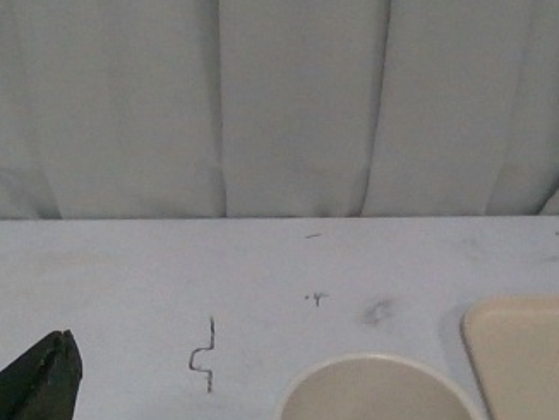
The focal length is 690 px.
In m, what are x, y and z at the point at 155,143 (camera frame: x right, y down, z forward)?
(-0.098, -0.053, 0.542)

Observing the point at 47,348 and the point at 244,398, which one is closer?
the point at 47,348

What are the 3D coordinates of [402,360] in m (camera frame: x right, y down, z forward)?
(0.061, 0.074, 0.339)

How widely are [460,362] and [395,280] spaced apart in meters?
0.09

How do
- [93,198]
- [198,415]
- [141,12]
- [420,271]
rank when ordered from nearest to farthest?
[198,415] → [141,12] → [420,271] → [93,198]

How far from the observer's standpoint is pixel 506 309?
501 millimetres

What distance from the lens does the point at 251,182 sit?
22.55 inches

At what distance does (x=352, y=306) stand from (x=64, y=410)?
16.66 inches

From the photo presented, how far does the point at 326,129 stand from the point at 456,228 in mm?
153

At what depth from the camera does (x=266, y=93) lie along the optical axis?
51.2 centimetres

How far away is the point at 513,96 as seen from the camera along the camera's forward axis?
0.52 metres

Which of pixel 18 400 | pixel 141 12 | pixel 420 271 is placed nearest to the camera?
pixel 18 400

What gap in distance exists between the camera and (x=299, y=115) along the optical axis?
1.727 ft

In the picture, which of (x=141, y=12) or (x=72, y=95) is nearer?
(x=141, y=12)

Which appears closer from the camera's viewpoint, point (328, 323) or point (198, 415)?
point (198, 415)

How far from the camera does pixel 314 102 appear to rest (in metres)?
0.52

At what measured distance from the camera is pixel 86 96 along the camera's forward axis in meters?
0.51

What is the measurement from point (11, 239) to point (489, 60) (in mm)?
410

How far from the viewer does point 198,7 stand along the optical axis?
1.556 ft

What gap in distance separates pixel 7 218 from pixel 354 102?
0.32 metres

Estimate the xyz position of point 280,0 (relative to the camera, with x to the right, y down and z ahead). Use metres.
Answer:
(0.001, -0.143, 0.466)

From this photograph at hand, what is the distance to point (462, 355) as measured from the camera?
46.6cm

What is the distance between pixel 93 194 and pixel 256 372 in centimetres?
22.3
